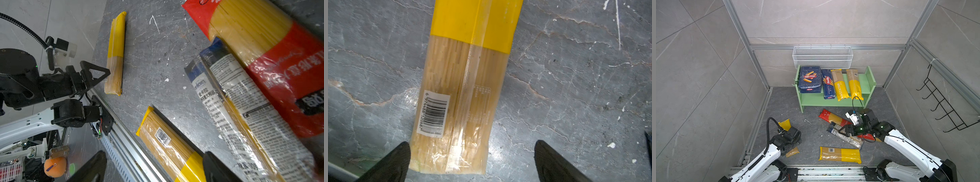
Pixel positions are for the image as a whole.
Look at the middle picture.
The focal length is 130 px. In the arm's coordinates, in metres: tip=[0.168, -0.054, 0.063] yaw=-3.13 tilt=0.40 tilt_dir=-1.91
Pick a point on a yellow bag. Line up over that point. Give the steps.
Yellow bag: pixel (474, 19)
Going straight down, the gripper lands at: (467, 131)
Offset right in the picture ≈ 0.006 m
Offset up in the picture ≈ 0.097 m
Picture right, in the arm's axes = (cos(yaw), sin(yaw)) = (cos(-3.13), sin(-3.13)) = (-1.000, -0.012)
Picture up, in the arm's axes = (-sin(yaw), cos(yaw)) = (0.012, -1.000)
Move = offset right × picture right + offset up × picture up = 0.006 × (-1.000, -0.012) + 0.097 × (0.012, -1.000) = (-0.005, -0.097) m
Goal = tip + move = (0.168, -0.054) + (-0.005, -0.097) = (0.163, -0.151) m
Length of the move = √((-0.005)² + (-0.097)²) = 0.097 m
Already lined up (within 0.02 m)? 0.097 ≥ 0.02, so no
